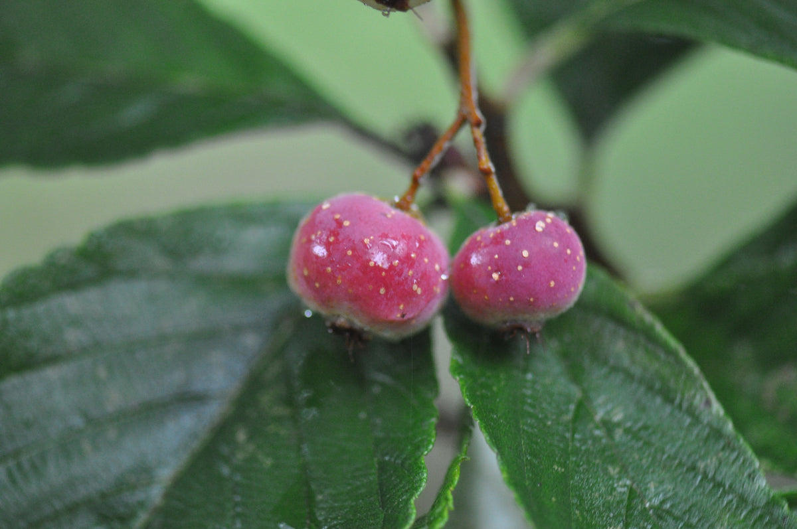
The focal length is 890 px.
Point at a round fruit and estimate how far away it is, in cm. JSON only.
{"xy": [367, 267], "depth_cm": 6.8}
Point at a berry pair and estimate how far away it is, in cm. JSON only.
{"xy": [414, 267], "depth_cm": 6.9}
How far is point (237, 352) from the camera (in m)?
0.086
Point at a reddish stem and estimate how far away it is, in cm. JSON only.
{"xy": [430, 162], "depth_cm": 7.2}
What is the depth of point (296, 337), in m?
0.085
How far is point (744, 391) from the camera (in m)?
0.087
